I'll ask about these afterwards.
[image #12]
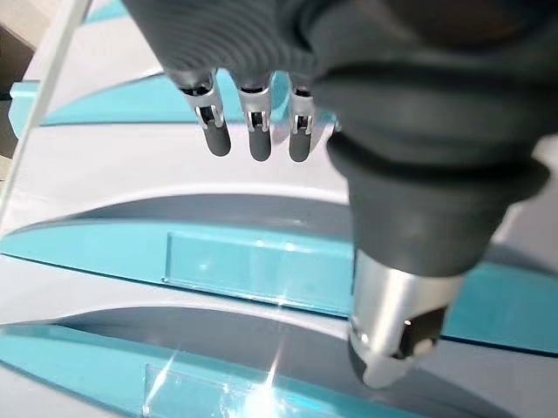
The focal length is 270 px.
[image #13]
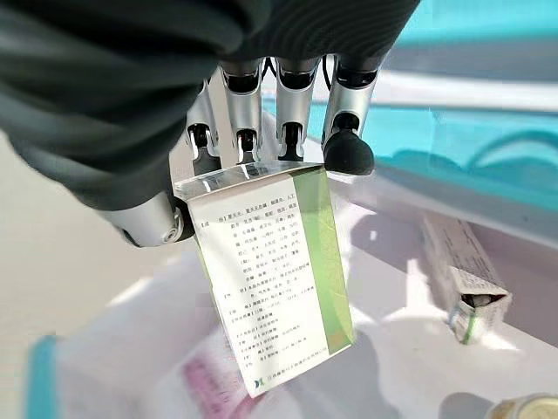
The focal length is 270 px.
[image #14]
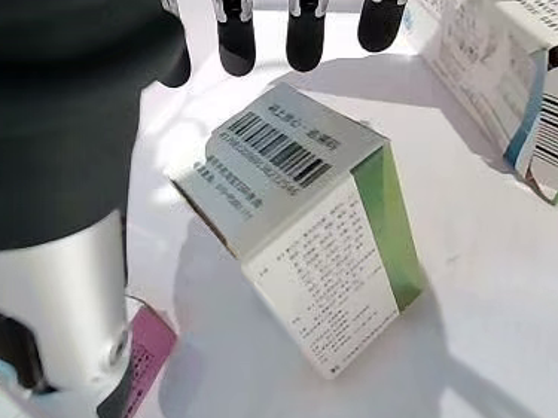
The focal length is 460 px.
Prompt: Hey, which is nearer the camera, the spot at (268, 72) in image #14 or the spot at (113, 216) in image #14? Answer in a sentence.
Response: When the spot at (268, 72) in image #14 and the spot at (113, 216) in image #14 are compared by distance to the camera, the closer is the spot at (113, 216) in image #14.

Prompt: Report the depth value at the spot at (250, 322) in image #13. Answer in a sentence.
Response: As far as I can tell, the spot at (250, 322) in image #13 is 8.2 centimetres from the camera.

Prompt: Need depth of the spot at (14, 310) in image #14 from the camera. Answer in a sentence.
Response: The range from the camera to the spot at (14, 310) in image #14 is 6.3 centimetres.

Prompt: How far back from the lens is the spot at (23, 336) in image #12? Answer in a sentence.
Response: The camera is separated from the spot at (23, 336) in image #12 by 13.7 centimetres.

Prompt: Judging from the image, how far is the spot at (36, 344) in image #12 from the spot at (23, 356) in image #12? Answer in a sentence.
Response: The distance separating the spot at (36, 344) in image #12 and the spot at (23, 356) in image #12 is roughly 1.0 centimetres.

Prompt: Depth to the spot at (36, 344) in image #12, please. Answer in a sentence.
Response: The spot at (36, 344) in image #12 lies at roughly 13.3 centimetres from the camera.

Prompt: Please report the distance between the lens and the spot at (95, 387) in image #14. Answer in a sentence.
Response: Seen from the camera, the spot at (95, 387) in image #14 lies at a depth of 7.6 centimetres.

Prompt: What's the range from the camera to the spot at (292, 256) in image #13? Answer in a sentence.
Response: The spot at (292, 256) in image #13 has a depth from the camera of 8.1 centimetres.

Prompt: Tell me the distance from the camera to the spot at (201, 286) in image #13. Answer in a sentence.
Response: Looking through the camera, the spot at (201, 286) in image #13 is about 27.8 centimetres away.

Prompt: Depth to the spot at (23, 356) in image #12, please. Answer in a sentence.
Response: In camera coordinates, the spot at (23, 356) in image #12 has a depth of 13.4 centimetres.

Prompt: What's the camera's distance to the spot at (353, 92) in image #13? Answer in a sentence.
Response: The range from the camera to the spot at (353, 92) in image #13 is 9.3 centimetres.

